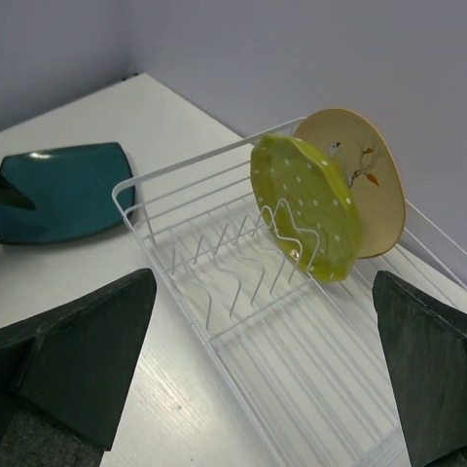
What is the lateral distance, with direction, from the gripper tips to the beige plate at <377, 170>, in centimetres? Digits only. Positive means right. 12.1
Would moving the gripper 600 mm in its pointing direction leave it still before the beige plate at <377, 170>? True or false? False.
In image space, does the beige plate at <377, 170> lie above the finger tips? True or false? True.
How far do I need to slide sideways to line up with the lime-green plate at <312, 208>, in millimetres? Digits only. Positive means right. 46
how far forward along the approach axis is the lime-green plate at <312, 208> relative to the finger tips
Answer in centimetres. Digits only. 22.7
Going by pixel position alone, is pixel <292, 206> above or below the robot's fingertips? Above.
